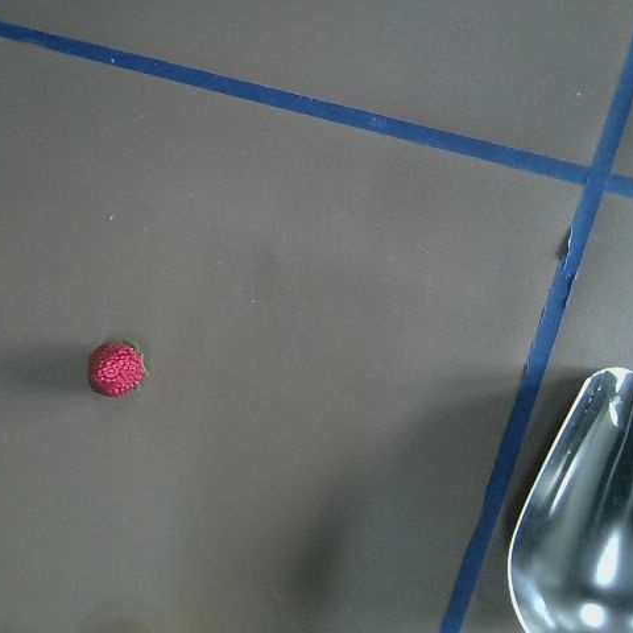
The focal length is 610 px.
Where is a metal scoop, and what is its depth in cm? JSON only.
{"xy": [603, 516], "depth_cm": 30.2}
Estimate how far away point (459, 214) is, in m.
0.340
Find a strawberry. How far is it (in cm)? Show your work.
Location: (115, 367)
Edges: (87, 369), (145, 369)
Size in pixels = 145 - 87 = 58 px
Physical size ≈ 3.3 cm
Distance from the camera = focal length × physical size / size in pixels = 610 × 3.3 / 58 = 34.7 cm
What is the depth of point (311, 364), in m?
0.351
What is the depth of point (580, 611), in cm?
29.7
